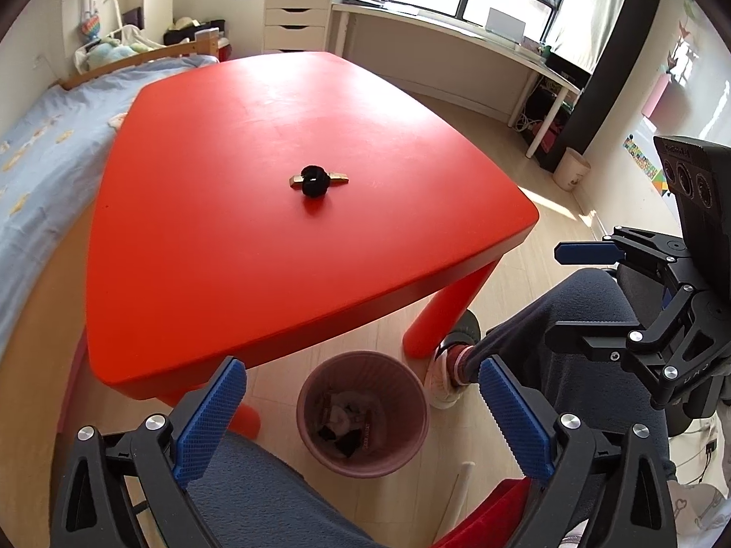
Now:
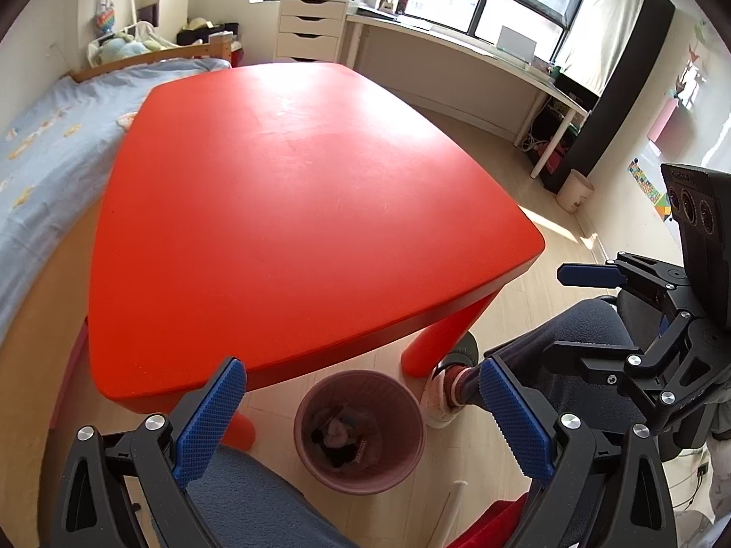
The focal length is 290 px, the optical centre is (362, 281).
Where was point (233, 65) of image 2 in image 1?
[221, 60]
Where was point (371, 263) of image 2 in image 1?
[360, 236]
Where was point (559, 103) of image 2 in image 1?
[551, 82]
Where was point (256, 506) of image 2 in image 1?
[252, 485]
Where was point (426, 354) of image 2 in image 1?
[427, 333]
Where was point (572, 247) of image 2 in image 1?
[571, 225]
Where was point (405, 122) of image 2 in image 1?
[392, 102]
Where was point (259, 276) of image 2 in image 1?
[248, 254]
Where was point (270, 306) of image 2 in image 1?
[260, 282]
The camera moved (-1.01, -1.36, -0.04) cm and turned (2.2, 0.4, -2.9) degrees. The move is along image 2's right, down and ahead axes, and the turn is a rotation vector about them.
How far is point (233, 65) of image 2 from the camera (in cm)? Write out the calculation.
Match in image 1: (221, 60)
Lens distortion: too large to triangulate
Depth ~ 150.9 cm
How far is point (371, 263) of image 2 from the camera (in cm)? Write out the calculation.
Match in image 1: (360, 236)
Lens distortion: small
With the camera's turn undone = (360, 236) rotated by (-2.2, -0.4, 2.9) degrees = (360, 247)
Shift in y = 247 - 263 = -16 px
Pixels from centre = 247 - 281 = -34 px
Depth = (focal length * move down - pixels from centre * move ahead) / shift = (290 * (-1.36) - (-34) * (-0.04)) / (-16) = (-394.4 - 1.36) / (-16) = -395.76 / (-16) = 24.7 cm
